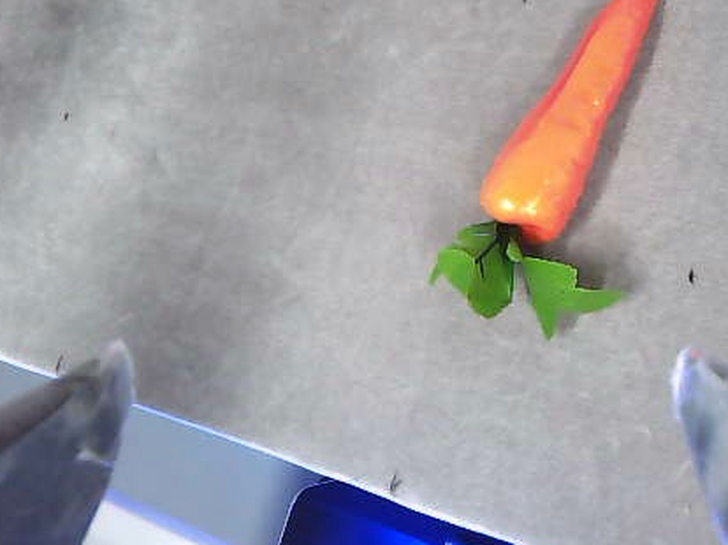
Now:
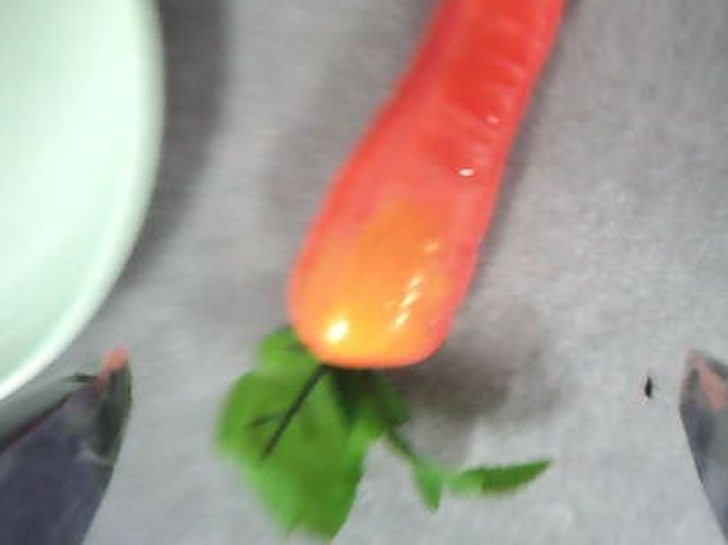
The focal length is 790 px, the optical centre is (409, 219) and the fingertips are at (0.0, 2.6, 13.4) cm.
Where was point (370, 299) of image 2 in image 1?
[524, 183]
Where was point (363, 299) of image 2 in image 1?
[520, 183]
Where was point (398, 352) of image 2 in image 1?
[537, 213]
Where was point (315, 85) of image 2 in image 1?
[504, 113]
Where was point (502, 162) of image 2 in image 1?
[600, 127]
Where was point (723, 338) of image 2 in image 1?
out of view
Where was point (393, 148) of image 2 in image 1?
[540, 119]
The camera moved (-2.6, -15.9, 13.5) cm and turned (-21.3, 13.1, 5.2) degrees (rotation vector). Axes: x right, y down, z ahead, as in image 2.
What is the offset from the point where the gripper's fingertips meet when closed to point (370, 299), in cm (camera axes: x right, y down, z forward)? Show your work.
Same point in image 1: (524, 183)
Lens distortion: small
Without the rotation = (524, 183) rotated by (21.3, -13.1, -5.2) degrees = (324, -134)
Disparity in y = -134 - 299 = -433 px
Pixels from centre = -134 - 219 = -353 px
Depth = (focal length * move down - pixels from centre * move ahead) / disparity = (790 * (-15.9) - (-353) * 13.5) / (-433) = (-12561 - (-4765.5)) / (-433) = -7795.5 / (-433) = 18.0 cm
Right of the camera = (x - centre x) * depth / focal length = (370 - 409) * 18.0 / 790 = -0.9 cm
Down from the camera = (y - centre y) * depth / focal length = (299 - 219) * 18.0 / 790 = 1.8 cm
From the fingertips = (right, down, depth) - fingertips = (-0.9, 1.8, 18.0) - (0.0, 2.6, 13.4) = (-0.9, -0.8, 4.6) cm
Would the fingertips close on that exact spot? no
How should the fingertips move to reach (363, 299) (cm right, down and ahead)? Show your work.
Same point in image 1: (520, 183)
Lens distortion: small
Without the rotation = (520, 183) rotated by (21.3, -13.1, -5.2) degrees = (320, -134)
Disparity in y = -134 - 299 = -433 px
Pixels from centre = -134 - 219 = -353 px
Depth = (focal length * move down - pixels from centre * move ahead) / disparity = (790 * (-15.9) - (-353) * 13.5) / (-433) = (-12561 - (-4765.5)) / (-433) = -7795.5 / (-433) = 18.0 cm
Right of the camera = (x - centre x) * depth / focal length = (363 - 409) * 18.0 / 790 = -1.0 cm
Down from the camera = (y - centre y) * depth / focal length = (299 - 219) * 18.0 / 790 = 1.8 cm
From the fingertips = (right, down, depth) - fingertips = (-1.0, 1.8, 18.0) - (0.0, 2.6, 13.4) = (-1.0, -0.8, 4.6) cm
Would the fingertips close on that exact spot? no
